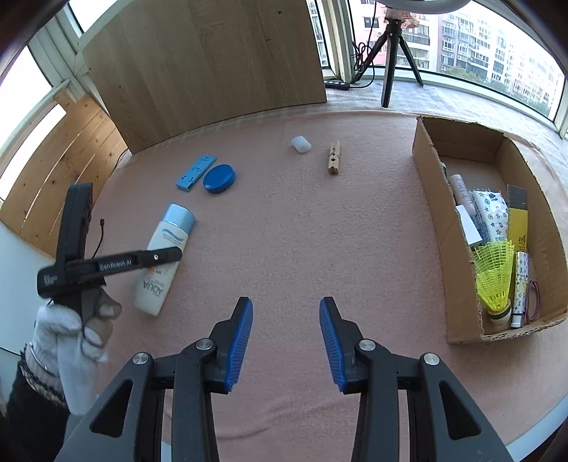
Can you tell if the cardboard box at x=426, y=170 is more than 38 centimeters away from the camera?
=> nope
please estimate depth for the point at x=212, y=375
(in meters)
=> ~0.065 meters
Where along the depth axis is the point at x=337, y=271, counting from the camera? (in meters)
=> ~0.199 meters
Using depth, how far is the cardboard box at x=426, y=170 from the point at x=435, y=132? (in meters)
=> ~0.064 meters
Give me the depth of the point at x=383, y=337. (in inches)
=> ~6.4 inches
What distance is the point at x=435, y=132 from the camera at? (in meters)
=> ~0.194 meters
